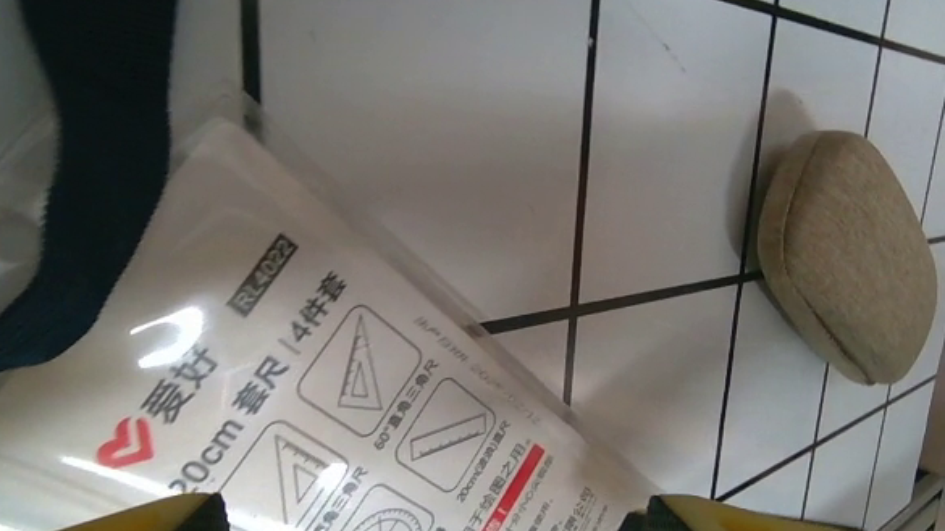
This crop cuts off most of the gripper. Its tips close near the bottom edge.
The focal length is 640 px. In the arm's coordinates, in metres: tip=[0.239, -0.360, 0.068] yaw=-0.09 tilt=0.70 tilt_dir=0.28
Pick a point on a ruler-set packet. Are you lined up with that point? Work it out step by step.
Ruler-set packet: at (349, 451)
Spot straight below the gripper: (270, 406)
Gap right in the picture ~ 0.019 m
Gap up in the picture ~ -0.015 m
Picture right, in the arm's axes = (cos(yaw), sin(yaw)) = (cos(-0.09), sin(-0.09)) = (0.996, -0.090)
Picture up, in the arm's axes = (-sin(yaw), cos(yaw)) = (0.090, 0.996)
Move = gap right * picture right + gap up * picture up = 0.019 * (0.996, -0.090) + (-0.015) * (0.090, 0.996) = (0.018, -0.017) m
Target = tip + move = (0.239, -0.360) + (0.018, -0.017) = (0.257, -0.377) m
Distance to move = sqrt(0.018**2 + (-0.017)**2) = 0.025 m
Lined up (within 0.02 m)? 0.025 >= 0.02, so no
